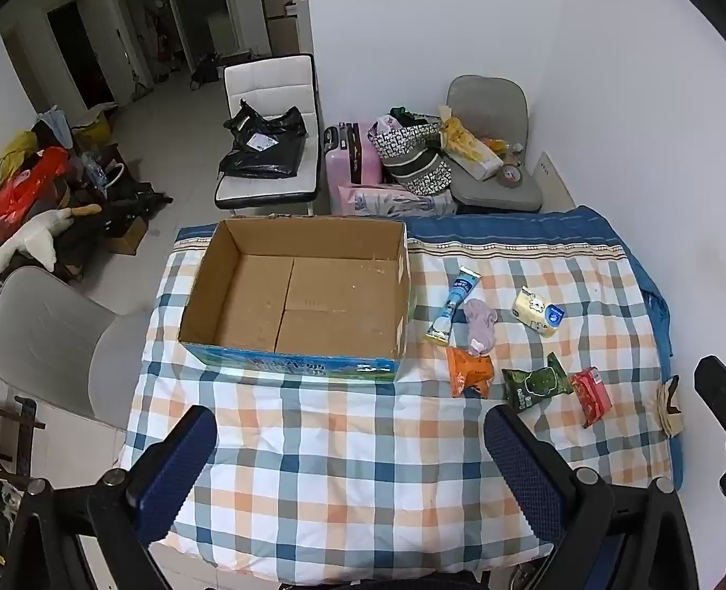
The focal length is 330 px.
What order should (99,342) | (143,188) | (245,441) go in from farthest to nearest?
(143,188) → (99,342) → (245,441)

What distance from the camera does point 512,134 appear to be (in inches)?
50.41

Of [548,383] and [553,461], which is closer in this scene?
[553,461]

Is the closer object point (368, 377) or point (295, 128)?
point (368, 377)

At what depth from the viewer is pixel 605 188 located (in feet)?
2.64

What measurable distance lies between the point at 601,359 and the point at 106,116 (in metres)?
5.21

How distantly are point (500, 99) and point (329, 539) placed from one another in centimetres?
162.4

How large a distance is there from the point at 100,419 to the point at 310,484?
2.854ft

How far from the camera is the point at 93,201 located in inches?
59.19

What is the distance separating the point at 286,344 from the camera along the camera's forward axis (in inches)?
21.74

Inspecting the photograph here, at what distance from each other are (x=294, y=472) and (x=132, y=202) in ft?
6.27

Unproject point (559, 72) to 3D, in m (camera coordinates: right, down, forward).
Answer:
(0.800, -0.910, 0.900)

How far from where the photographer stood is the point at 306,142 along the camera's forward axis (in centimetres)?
138.4

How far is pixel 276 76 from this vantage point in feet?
3.76

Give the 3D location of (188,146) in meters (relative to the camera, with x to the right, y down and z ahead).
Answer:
(-1.446, -1.272, 2.238)

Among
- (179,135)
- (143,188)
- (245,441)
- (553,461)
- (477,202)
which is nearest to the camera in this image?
(553,461)

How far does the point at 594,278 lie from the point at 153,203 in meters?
2.26

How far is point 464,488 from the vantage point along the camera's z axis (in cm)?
42.9

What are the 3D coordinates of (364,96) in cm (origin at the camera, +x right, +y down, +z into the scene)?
(1.3, -90.6, 128.5)

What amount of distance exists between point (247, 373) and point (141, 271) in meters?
1.55

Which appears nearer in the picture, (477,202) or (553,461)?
(553,461)

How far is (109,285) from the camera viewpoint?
60.03 inches

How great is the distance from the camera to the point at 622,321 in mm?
560
